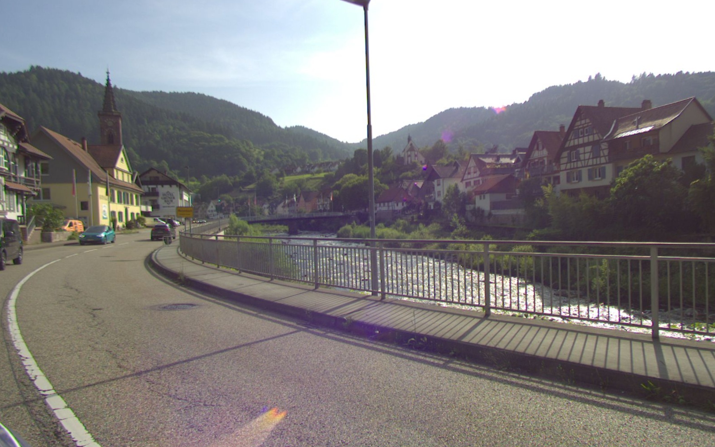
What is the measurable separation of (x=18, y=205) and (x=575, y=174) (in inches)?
2340

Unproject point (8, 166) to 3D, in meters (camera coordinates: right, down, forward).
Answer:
(-27.91, -4.43, 37.37)

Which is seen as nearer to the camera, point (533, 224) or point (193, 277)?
point (193, 277)

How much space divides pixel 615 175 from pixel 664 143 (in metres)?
7.05

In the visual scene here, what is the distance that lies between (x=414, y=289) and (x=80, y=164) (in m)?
65.4

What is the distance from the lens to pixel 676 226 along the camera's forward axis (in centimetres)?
3599

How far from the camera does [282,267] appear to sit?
12106 millimetres

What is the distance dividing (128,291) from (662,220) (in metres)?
43.2

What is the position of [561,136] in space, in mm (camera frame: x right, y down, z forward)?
(31012, -12892, 67011)

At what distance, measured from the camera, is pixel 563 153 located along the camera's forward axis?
57.4 m

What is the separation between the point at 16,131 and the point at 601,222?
172ft

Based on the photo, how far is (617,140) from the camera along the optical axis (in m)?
49.1

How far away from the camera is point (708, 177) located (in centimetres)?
3377

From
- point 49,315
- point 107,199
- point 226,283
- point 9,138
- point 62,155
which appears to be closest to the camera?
point 49,315

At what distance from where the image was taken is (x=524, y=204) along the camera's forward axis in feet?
190

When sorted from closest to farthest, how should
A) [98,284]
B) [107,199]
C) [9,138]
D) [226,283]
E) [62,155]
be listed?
[226,283] < [98,284] < [9,138] < [62,155] < [107,199]

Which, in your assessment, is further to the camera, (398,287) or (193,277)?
(193,277)

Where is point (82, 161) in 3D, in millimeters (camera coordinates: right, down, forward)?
(-37540, -8218, 63395)

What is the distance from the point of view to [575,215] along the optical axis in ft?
150

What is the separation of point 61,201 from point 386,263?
65.9m

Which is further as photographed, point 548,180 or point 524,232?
point 548,180

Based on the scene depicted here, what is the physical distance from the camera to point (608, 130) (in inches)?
2018

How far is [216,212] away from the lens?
72.1 meters
